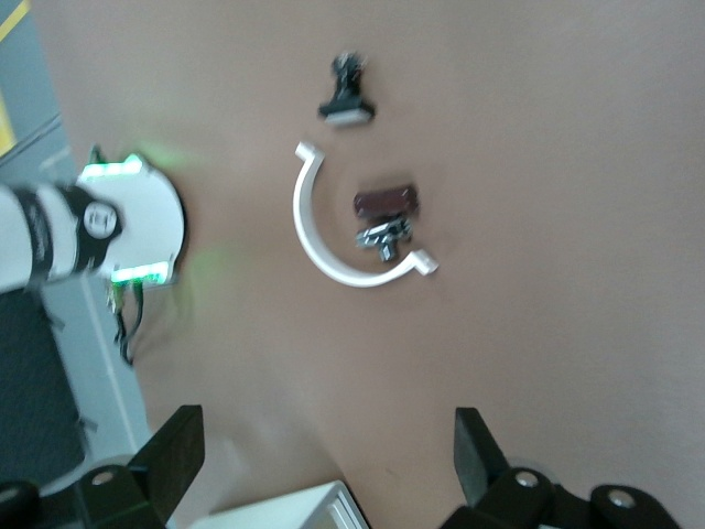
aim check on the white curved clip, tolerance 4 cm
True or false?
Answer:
False.
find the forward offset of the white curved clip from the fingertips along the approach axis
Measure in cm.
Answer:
33.0 cm.
